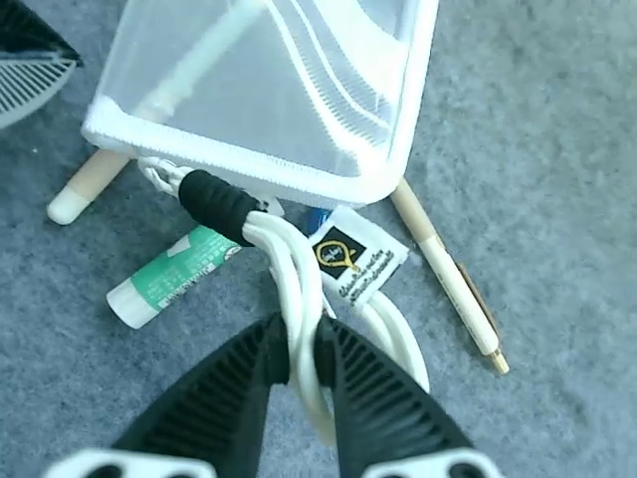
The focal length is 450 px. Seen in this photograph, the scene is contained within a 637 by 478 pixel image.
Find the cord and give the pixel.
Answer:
(294, 270)

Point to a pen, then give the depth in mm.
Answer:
[448,280], 218 mm

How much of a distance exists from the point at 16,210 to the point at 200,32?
113 mm

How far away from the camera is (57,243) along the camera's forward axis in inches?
7.72

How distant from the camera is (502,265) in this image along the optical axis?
234 millimetres

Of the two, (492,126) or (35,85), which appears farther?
(492,126)

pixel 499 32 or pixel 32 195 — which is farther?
pixel 499 32

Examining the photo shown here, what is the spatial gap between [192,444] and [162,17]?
0.195m

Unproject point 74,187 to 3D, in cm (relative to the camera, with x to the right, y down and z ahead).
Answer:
(-10.9, -2.2, 19.1)

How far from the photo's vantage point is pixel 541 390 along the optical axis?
0.765 ft

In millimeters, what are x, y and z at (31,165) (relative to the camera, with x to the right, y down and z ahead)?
(-130, -32, 196)

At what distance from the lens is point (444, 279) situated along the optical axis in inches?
8.63

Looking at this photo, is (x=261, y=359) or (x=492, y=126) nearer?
(x=261, y=359)

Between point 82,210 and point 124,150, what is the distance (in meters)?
0.046

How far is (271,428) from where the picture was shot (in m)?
0.207

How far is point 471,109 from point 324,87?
0.264 feet

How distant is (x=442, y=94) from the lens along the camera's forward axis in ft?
0.765

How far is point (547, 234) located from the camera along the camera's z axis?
9.44 inches

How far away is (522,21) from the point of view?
245 millimetres
